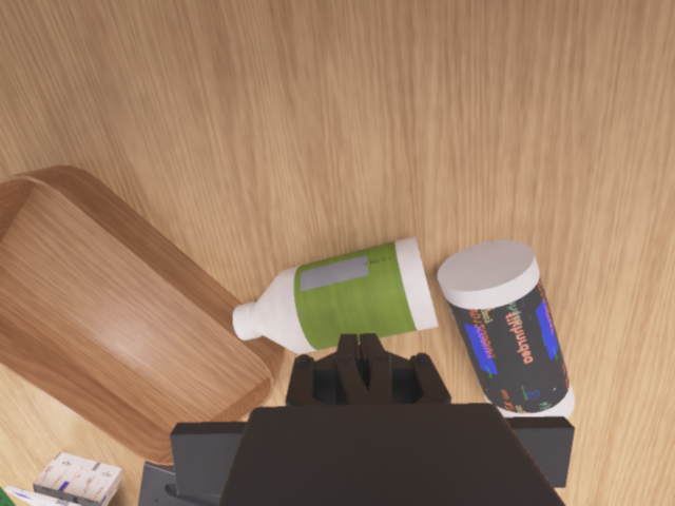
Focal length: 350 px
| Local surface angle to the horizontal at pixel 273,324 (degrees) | 38 |
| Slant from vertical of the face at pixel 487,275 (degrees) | 0 |
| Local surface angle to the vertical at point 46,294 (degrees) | 90 |
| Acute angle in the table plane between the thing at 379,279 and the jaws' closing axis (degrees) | 18 |
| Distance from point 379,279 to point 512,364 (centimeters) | 11 |
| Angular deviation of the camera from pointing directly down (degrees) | 25 |
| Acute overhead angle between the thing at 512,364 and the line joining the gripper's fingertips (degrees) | 65 |
